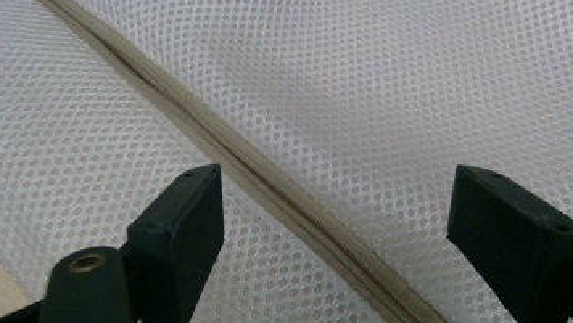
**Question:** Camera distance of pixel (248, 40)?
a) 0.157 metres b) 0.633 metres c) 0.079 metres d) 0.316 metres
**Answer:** a) 0.157 metres

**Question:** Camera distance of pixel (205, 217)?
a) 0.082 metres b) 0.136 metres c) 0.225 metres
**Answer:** a) 0.082 metres

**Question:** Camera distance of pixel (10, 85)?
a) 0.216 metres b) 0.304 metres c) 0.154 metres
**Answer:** c) 0.154 metres

